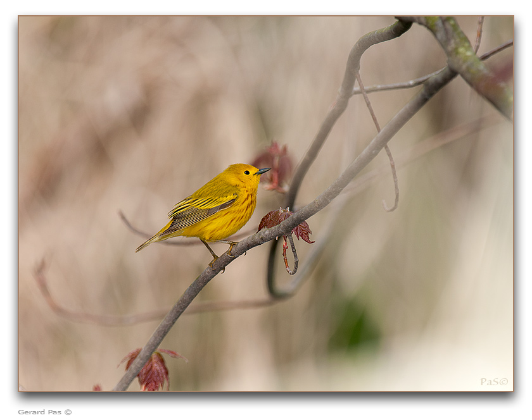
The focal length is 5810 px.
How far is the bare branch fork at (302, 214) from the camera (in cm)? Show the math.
Edges: (438, 16), (123, 390)
Physical span ≈ 34.7 cm
Span in the image = √((438 − 123)² + (390 − 16)²) = 489 px
Depth = focal length × physical span / span in the image = 5810 × 34.7 / 489 = 412.3 cm
